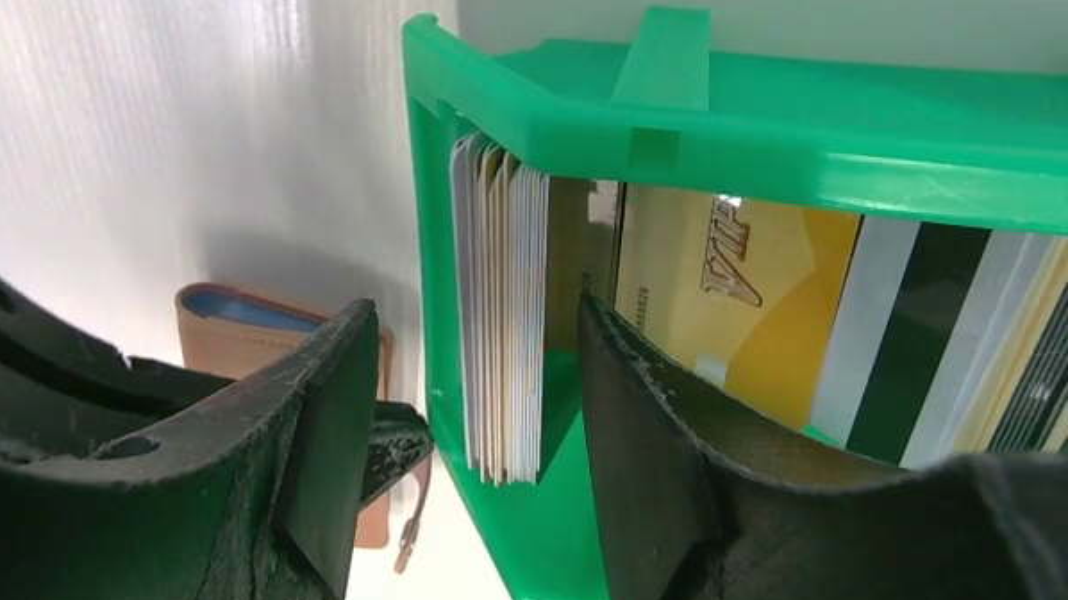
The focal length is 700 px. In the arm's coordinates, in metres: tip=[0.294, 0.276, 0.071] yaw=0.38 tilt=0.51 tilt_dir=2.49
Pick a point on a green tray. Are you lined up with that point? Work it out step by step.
Green tray: at (947, 147)
Spot straight below the gripper: (478, 311)
Offset right in the picture ≈ 0.072 m
Offset up in the picture ≈ 0.051 m
Picture right, in the arm's axes = (cos(yaw), sin(yaw)) = (cos(0.38), sin(0.38)) = (0.929, 0.371)
Picture up, in the arm's axes = (-sin(yaw), cos(yaw)) = (-0.371, 0.929)
Move = offset right × picture right + offset up × picture up = 0.072 × (0.929, 0.371) + 0.051 × (-0.371, 0.929) = (0.048, 0.074) m
Goal = tip + move = (0.294, 0.276) + (0.048, 0.074) = (0.342, 0.350) m
Length of the move = √(0.048² + 0.074²) = 0.088 m
Lined up (within 0.02 m)? 0.088 ≥ 0.02, so no
